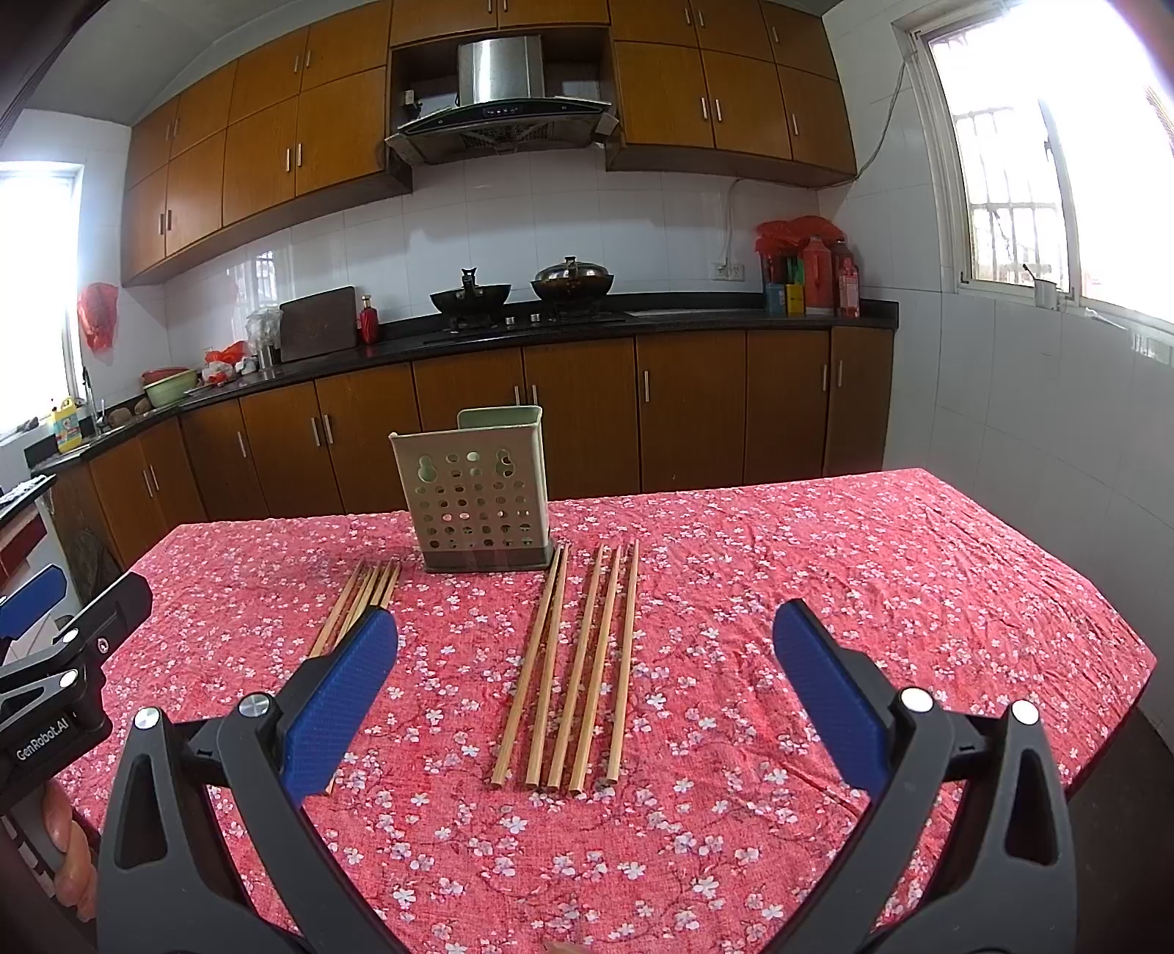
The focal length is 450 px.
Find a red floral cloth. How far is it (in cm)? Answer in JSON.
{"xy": [727, 813], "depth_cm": 17.6}
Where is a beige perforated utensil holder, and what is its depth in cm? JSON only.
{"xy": [475, 481], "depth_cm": 37.1}
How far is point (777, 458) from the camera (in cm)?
164.1
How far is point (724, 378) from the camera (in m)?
1.501
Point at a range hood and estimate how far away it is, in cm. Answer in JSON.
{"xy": [503, 111], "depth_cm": 117.7}
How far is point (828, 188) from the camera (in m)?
1.653
